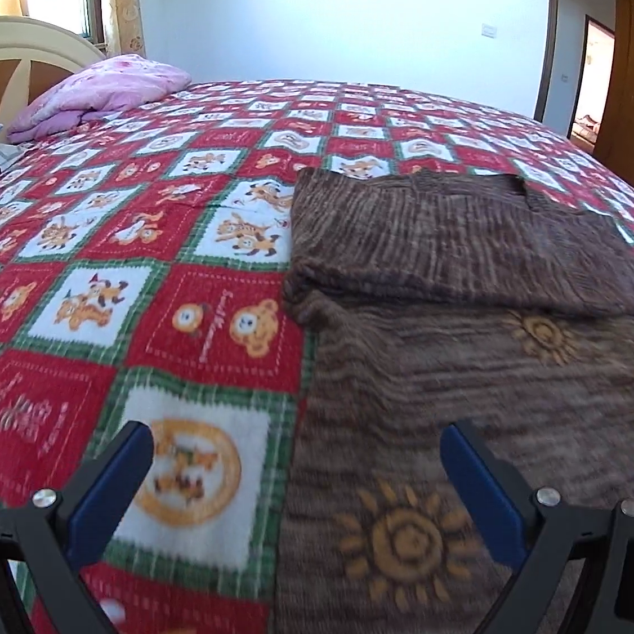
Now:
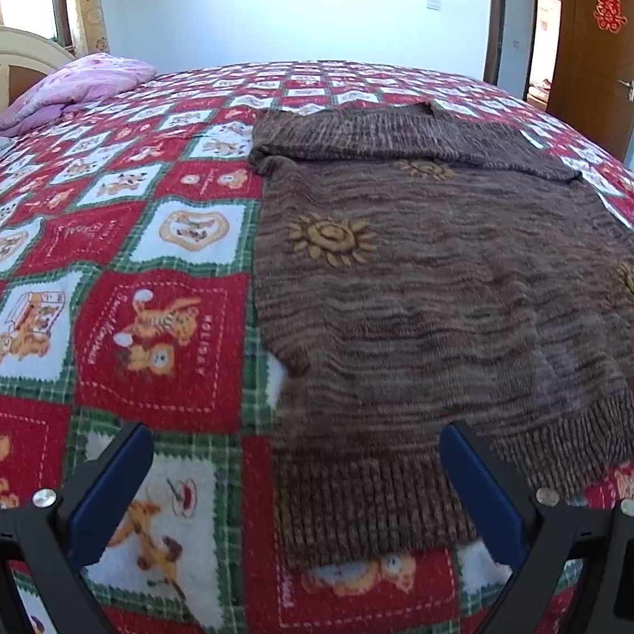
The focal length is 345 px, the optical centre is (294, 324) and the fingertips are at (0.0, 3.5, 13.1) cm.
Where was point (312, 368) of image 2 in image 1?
out of view
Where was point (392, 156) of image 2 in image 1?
[497, 303]
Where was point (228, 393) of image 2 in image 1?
out of view
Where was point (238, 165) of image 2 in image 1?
[266, 288]
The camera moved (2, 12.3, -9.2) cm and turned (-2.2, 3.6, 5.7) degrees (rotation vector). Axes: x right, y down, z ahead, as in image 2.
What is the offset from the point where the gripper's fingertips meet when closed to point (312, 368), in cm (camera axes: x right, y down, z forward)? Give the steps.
In image 1: out of view, so can't triangulate
Depth ≈ 14.1 cm
Right of the camera = (x - centre x) × depth / focal length = (312 - 294) × 14.1 / 345 = 0.7 cm
Down from the camera = (y - centre y) × depth / focal length = (368 - 324) × 14.1 / 345 = 1.8 cm
From the fingertips = (right, down, depth) - fingertips = (0.7, 1.8, 14.1) - (0.0, 3.5, 13.1) = (0.7, -1.7, 1.0) cm
Is that point where the fingertips would close? maybe
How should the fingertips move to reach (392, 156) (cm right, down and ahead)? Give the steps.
In image 1: (497, 303)
Lens distortion: too large to triangulate
Depth ≈ 28.2 cm
Right of the camera ≈ 9.0 cm
Down from the camera ≈ -15.5 cm
From the fingertips = (right, down, depth) - fingertips = (9.0, -15.5, 28.2) - (0.0, 3.5, 13.1) = (9.0, -19.0, 15.1) cm
Is that point where the fingertips would close? no
